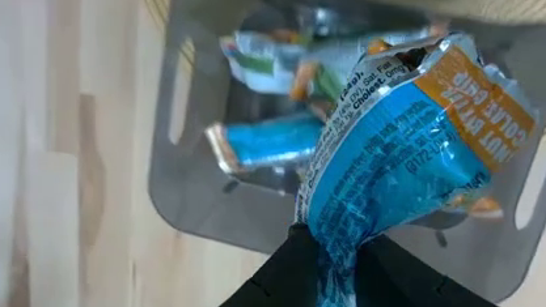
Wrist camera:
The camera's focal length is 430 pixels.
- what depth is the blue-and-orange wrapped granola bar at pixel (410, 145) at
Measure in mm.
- 80 millimeters
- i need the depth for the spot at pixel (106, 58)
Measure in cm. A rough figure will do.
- 31 centimeters
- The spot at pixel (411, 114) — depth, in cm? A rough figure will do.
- 8 centimeters
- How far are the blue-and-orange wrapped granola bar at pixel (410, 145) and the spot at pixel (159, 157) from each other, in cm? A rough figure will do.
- 18 centimeters
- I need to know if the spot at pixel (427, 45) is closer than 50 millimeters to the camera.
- no
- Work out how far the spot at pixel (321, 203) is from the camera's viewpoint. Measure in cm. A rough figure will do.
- 9 centimeters
